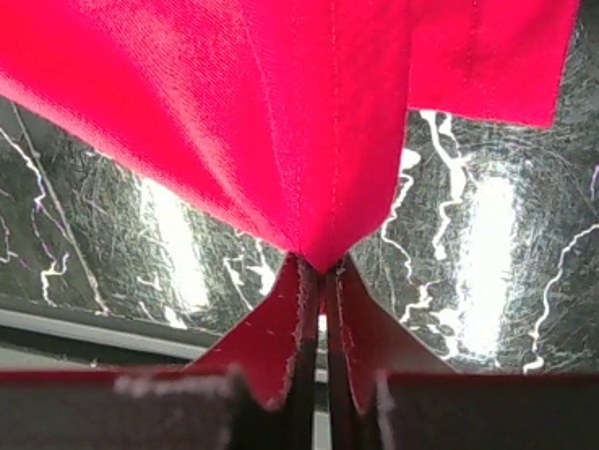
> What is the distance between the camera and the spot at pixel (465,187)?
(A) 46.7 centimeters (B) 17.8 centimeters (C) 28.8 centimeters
(B) 17.8 centimeters
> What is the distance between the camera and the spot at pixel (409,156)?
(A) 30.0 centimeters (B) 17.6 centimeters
(B) 17.6 centimeters
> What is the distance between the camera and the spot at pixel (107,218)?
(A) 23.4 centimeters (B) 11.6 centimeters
(A) 23.4 centimeters
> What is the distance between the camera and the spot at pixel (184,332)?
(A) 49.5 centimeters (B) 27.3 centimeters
(B) 27.3 centimeters
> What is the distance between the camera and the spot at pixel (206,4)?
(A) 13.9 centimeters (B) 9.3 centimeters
(A) 13.9 centimeters
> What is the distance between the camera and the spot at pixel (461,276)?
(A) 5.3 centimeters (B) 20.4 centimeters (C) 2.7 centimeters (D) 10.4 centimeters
(B) 20.4 centimeters
